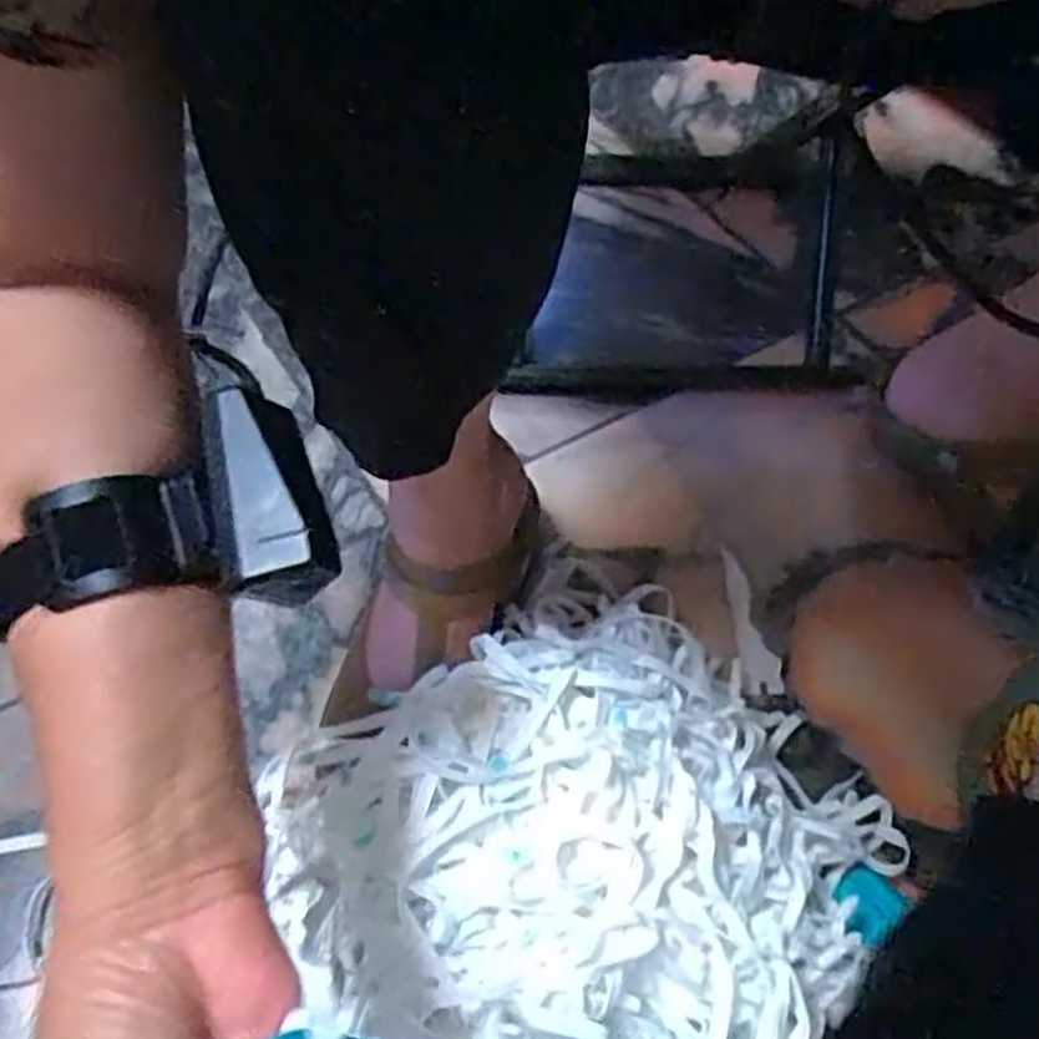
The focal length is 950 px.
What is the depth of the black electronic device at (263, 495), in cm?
30.7
